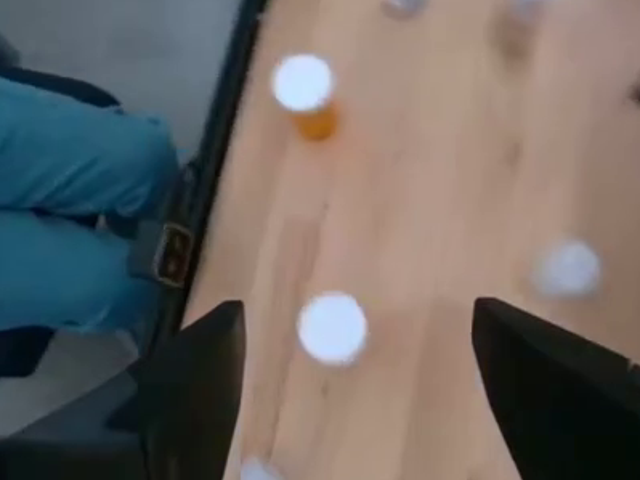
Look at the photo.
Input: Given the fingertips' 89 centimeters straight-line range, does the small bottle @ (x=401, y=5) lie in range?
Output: Yes
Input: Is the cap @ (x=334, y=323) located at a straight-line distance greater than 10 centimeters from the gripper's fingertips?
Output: Yes
